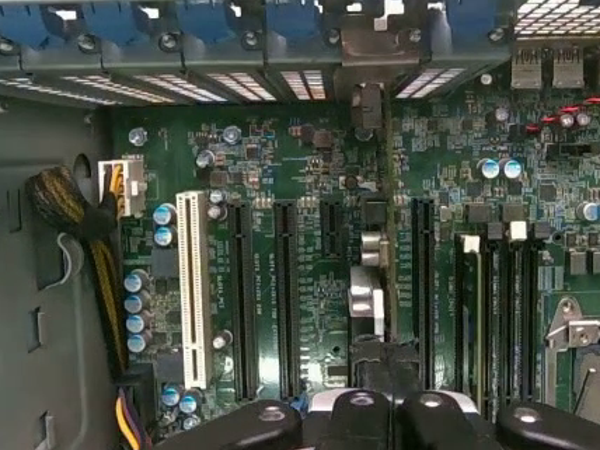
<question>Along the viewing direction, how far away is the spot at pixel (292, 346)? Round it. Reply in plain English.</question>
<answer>The estimated depth of the spot at pixel (292, 346) from the camera is 10 in.</answer>
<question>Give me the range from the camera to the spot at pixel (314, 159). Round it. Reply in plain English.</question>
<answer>In camera coordinates, the spot at pixel (314, 159) has a depth of 10 in.</answer>
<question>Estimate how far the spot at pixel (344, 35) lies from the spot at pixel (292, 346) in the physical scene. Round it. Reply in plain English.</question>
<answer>Taking depth into account, the spot at pixel (292, 346) and the spot at pixel (344, 35) are 6 in apart.</answer>
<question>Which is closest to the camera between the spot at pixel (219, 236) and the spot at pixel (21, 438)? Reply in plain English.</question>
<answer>Checking the spot at pixel (219, 236) against the spot at pixel (21, 438), the one with less depth is the spot at pixel (21, 438).</answer>
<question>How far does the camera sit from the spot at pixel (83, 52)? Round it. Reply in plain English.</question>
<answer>The camera depth at the spot at pixel (83, 52) is 5 in.</answer>
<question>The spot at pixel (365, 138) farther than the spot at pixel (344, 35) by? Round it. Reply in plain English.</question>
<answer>The depth gap between the spot at pixel (344, 35) and the farther spot at pixel (365, 138) is 4 in.</answer>
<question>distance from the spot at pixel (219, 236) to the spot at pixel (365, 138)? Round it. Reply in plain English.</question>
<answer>The 3D distance between the spot at pixel (219, 236) and the spot at pixel (365, 138) comes to 3 in.</answer>
